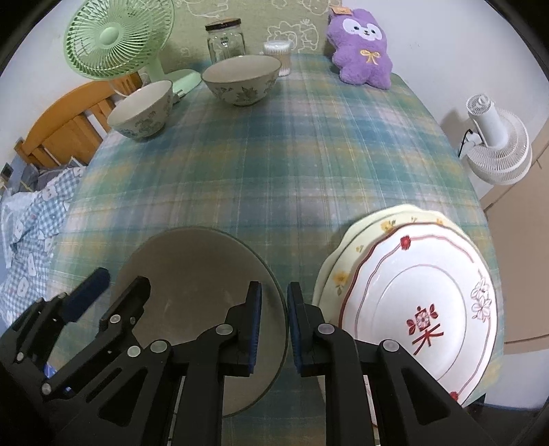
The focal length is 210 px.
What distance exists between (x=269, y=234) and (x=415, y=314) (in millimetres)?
158

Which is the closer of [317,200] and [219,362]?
[219,362]

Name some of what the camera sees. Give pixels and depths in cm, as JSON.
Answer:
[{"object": "white red-trimmed plate", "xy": [422, 309], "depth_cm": 14.3}, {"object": "cream plate", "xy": [347, 254], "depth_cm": 15.4}]

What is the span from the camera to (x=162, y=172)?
252 mm

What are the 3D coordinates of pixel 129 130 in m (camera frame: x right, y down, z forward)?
(-0.215, -0.158, 0.234)

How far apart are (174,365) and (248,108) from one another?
1.139ft

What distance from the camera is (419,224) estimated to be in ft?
0.487

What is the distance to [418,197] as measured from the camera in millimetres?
218

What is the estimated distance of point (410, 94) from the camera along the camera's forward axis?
326 mm

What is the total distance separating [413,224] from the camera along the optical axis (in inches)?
5.87

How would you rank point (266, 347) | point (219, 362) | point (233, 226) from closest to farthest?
point (219, 362) → point (266, 347) → point (233, 226)

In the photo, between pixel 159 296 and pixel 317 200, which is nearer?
pixel 159 296

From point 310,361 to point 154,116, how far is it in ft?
1.110

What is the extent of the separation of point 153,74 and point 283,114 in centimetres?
32.5

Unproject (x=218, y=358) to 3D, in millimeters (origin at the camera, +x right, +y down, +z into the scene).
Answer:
(-19, 43, 64)

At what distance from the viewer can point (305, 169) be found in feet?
0.782

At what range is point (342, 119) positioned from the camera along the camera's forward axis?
27.7 centimetres

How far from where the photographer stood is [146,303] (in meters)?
0.131
